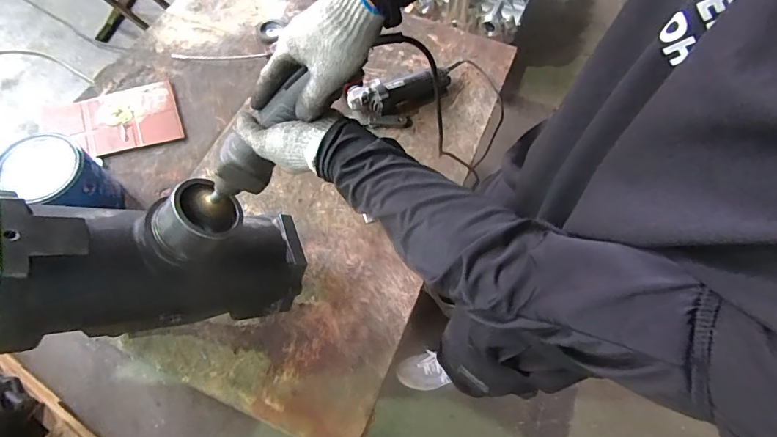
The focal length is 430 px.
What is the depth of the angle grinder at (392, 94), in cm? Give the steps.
Edge pixels: (346, 101), (451, 81)
Real size ≈ 26.6 cm
Size in the image = √((451 − 346)² + (101 − 81)²) = 107 px
Depth = focal length × real size ÷ size in the image = 430 × 26.6 ÷ 107 = 106.9 cm
